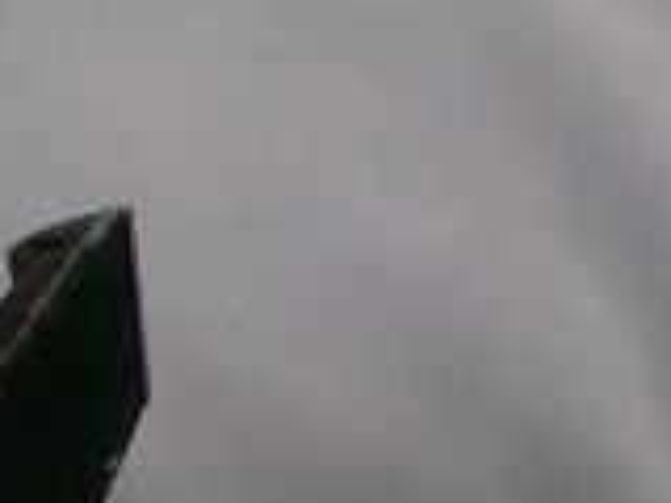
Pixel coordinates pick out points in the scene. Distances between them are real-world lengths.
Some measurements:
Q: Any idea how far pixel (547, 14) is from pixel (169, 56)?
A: 9.3 centimetres
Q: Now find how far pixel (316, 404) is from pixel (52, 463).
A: 7.7 centimetres
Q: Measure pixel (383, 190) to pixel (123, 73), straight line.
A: 7.5 centimetres
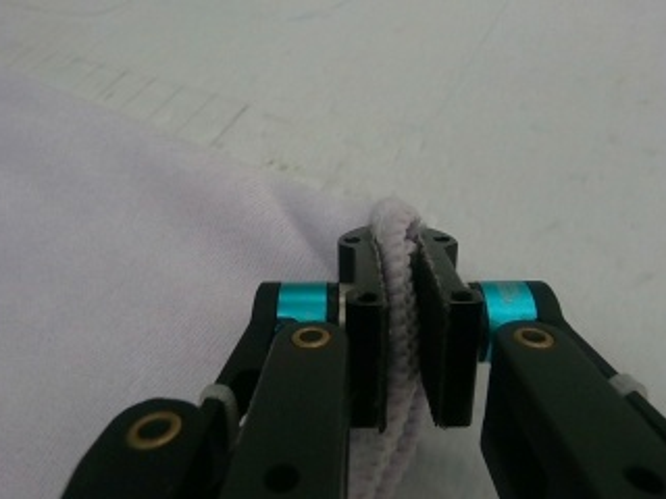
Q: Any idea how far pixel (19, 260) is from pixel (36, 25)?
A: 18.7 centimetres
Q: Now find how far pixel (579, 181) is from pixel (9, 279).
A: 18.9 centimetres
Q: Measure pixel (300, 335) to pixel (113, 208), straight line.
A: 12.5 centimetres
